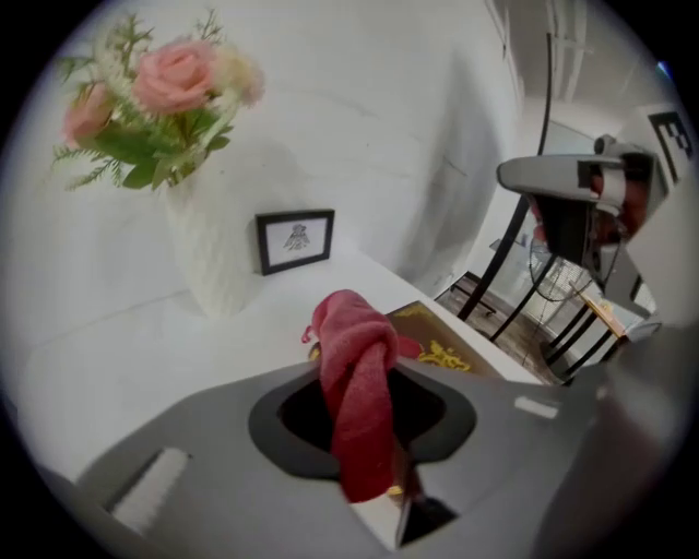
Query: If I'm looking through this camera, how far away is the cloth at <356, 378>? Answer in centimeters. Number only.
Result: 7.8
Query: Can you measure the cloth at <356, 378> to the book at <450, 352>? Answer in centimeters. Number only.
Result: 12.7
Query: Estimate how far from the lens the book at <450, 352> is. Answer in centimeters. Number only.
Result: 15.0
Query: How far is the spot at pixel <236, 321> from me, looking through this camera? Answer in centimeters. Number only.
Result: 19.7
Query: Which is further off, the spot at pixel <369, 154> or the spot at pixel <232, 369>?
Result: spot at pixel <369, 154>
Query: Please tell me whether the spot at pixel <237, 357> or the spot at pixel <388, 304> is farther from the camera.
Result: spot at pixel <388, 304>
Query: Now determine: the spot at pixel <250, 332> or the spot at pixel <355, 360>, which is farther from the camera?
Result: spot at pixel <250, 332>
